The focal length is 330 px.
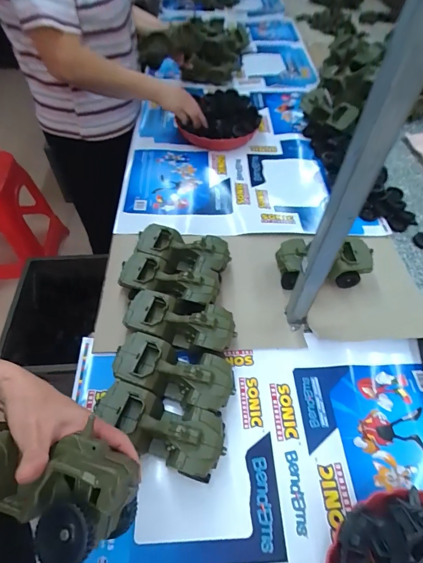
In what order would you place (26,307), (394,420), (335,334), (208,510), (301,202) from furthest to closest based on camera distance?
(26,307) > (301,202) > (335,334) > (394,420) > (208,510)

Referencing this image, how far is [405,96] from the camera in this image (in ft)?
0.960

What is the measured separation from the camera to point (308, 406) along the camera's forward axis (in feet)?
1.752

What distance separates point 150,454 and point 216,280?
297 mm

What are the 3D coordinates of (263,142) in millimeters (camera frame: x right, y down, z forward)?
(151, -402, 966)

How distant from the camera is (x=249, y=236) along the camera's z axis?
0.748 metres

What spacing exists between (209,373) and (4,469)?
0.262 m

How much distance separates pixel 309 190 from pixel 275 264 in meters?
0.251

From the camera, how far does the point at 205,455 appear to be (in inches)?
16.95

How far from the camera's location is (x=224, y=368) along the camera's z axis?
0.497 meters

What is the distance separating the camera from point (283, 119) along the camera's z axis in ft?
3.503

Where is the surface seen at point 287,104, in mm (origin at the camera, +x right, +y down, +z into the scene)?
(246, -572, 1082)

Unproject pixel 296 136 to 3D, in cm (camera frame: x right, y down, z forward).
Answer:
(25.4, -43.3, 99.9)

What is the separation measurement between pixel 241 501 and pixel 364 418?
0.226 metres

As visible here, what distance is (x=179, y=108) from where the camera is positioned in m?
0.823

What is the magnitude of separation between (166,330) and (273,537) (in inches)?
12.58

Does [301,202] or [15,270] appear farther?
[15,270]

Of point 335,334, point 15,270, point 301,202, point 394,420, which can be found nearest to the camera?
point 394,420

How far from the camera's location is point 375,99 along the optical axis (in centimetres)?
30.3

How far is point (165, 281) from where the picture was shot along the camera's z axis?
1.972 feet

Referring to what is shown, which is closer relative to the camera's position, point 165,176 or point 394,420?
point 394,420

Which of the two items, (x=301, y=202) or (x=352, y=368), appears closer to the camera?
(x=352, y=368)

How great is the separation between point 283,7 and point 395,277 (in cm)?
187.8
